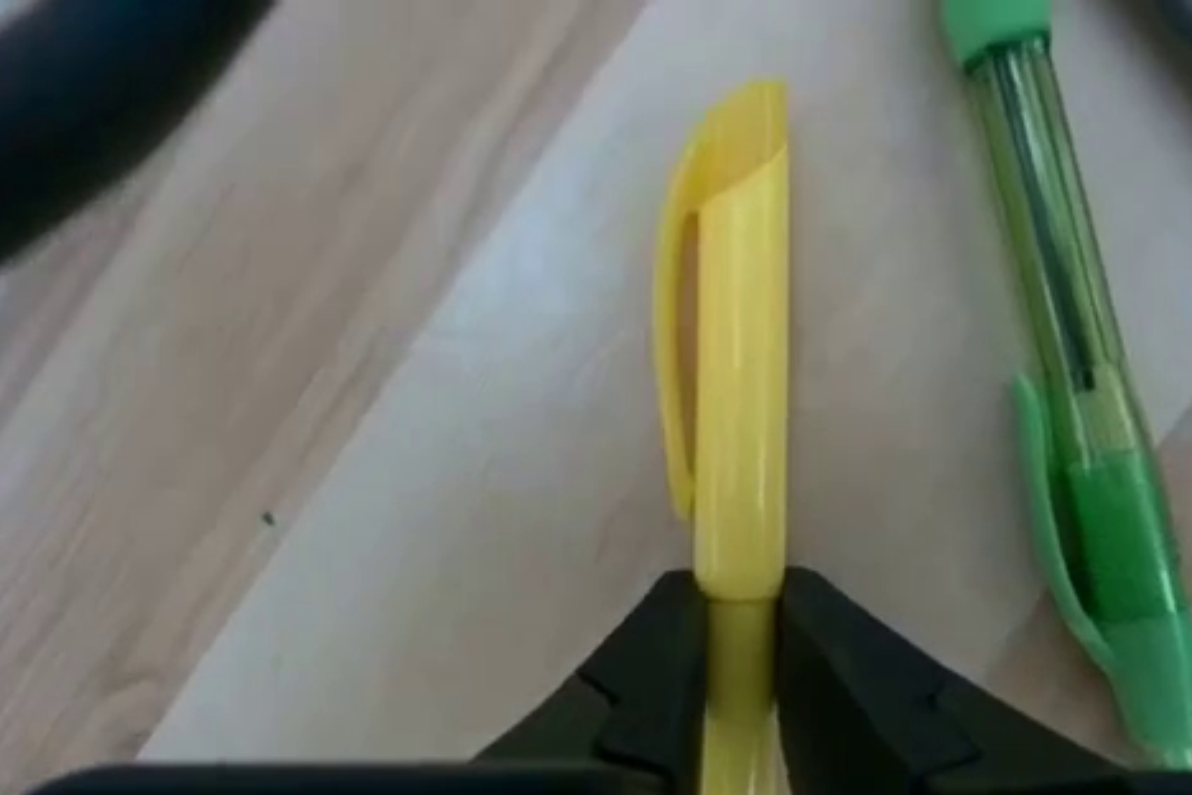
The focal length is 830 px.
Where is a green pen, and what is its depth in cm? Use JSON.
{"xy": [1073, 434], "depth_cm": 9.4}
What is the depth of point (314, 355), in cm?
10.8
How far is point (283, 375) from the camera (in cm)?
10.9
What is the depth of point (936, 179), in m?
0.097
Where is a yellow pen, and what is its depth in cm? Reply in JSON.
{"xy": [729, 335], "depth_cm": 9.5}
